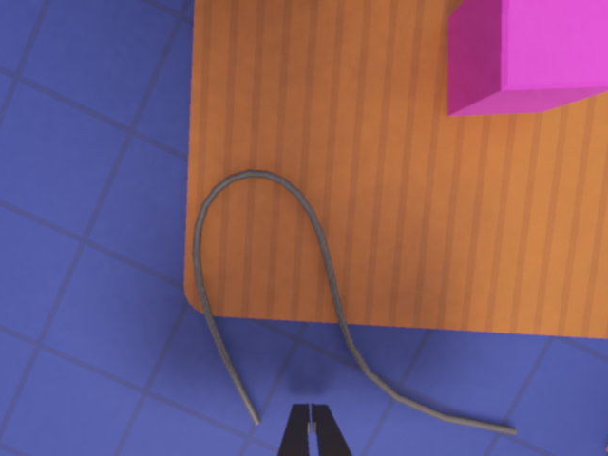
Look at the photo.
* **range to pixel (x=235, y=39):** 0.160 m
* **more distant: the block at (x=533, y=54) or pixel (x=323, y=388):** pixel (x=323, y=388)
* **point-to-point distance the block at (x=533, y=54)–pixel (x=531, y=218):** 0.080 m
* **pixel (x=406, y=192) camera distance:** 0.171 m
